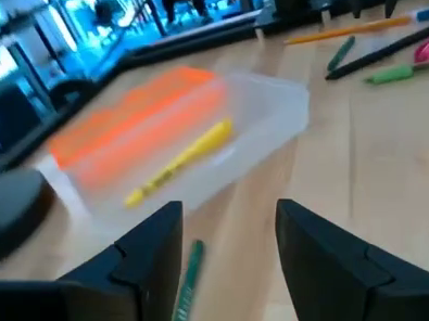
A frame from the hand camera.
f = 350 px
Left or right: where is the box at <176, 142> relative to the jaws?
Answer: left
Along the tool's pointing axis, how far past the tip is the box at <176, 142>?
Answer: 27.0 cm
